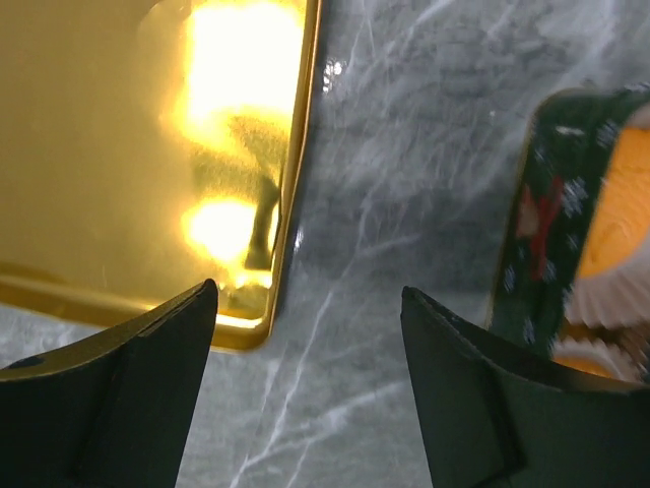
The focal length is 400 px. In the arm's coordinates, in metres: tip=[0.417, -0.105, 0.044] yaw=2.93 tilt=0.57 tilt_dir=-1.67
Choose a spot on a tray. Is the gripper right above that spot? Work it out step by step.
Tray: pixel (154, 117)
Spot straight below the gripper: (316, 263)
Gap right in the picture ≈ -0.067 m
Gap up in the picture ≈ 0.062 m
Picture right, in the arm's axes = (cos(yaw), sin(yaw)) = (cos(2.93), sin(2.93)) = (-0.978, 0.210)
Picture up, in the arm's axes = (-sin(yaw), cos(yaw)) = (-0.210, -0.978)
Move = gap right · picture right + gap up · picture up = -0.067 · (-0.978, 0.210) + 0.062 · (-0.210, -0.978) = (0.053, -0.075) m
Target = tip + move = (0.417, -0.105) + (0.053, -0.075) = (0.470, -0.180) m
Length of the move = √(0.053² + (-0.075)²) = 0.092 m
Lined up (within 0.02 m)? 0.092 ≥ 0.02, so no
